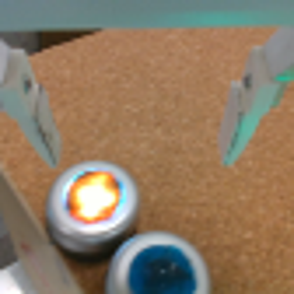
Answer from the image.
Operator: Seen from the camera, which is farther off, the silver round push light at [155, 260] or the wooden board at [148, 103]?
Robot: The wooden board.
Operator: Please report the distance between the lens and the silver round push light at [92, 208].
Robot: Approximately 25.0 cm.
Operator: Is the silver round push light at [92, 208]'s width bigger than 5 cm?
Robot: Yes.
